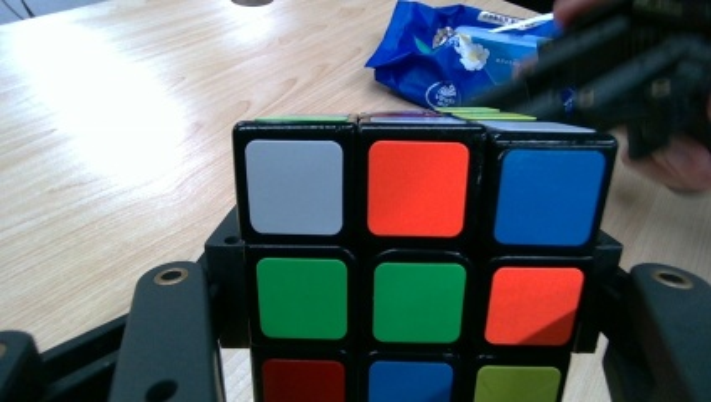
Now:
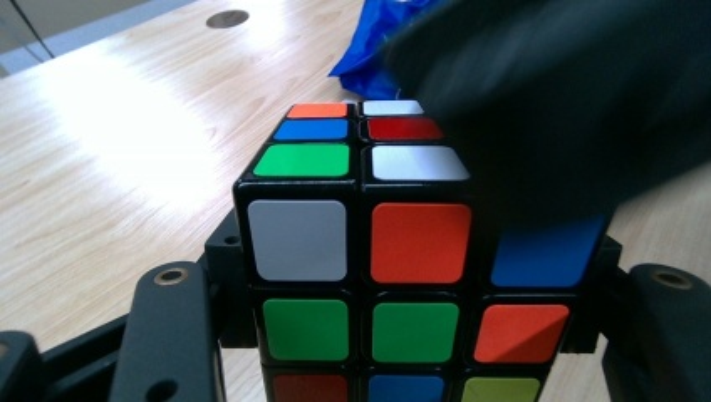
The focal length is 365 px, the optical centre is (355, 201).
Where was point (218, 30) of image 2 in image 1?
[243, 8]
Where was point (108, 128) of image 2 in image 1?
[135, 88]
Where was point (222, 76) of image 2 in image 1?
[251, 53]
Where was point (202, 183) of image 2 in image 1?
hidden
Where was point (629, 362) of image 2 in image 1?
on the gripper
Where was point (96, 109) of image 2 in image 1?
[120, 68]
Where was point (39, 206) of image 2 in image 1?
[68, 157]
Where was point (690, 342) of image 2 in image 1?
on the gripper
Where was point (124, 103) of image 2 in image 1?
[151, 65]
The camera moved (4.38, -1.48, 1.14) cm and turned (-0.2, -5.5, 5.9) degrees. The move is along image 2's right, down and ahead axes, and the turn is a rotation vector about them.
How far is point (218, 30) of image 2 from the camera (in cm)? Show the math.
In image 1: (243, 8)
Lens distortion: small
With the camera's turn undone = (243, 8) rotated by (0.2, 5.5, -5.9) degrees = (262, 22)
Disparity in x = 262 - 218 = 44 px
Pixels from centre = 262 - 355 = -93 px
Depth = (focal length * move right - pixels from centre * move ahead) / disparity = (365 * 4.38 - (-93) * 1.14) / 44 = (1598.7 - (-106.02)) / 44 = 1704.72 / 44 = 38.7 cm
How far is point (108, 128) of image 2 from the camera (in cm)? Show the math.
In image 1: (135, 88)
Lens distortion: small
With the camera's turn undone = (135, 88) rotated by (0.2, 5.5, -5.9) degrees = (170, 113)
Disparity in x = 170 - 108 = 62 px
Pixels from centre = 170 - 355 = -185 px
Depth = (focal length * move right - pixels from centre * move ahead) / disparity = (365 * 4.38 - (-185) * 1.14) / 62 = (1598.7 - (-210.9)) / 62 = 1809.6 / 62 = 29.2 cm
